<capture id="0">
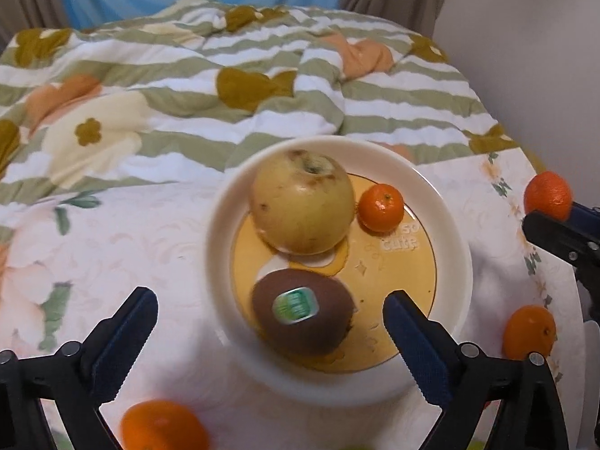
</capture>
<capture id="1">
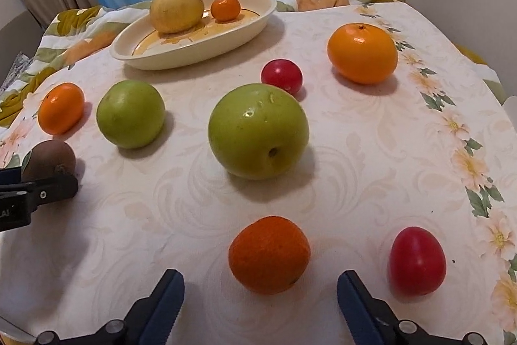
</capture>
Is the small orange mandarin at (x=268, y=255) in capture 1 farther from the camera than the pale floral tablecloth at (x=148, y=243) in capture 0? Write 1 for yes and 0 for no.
0
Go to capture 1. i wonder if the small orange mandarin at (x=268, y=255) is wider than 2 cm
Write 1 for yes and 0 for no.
1
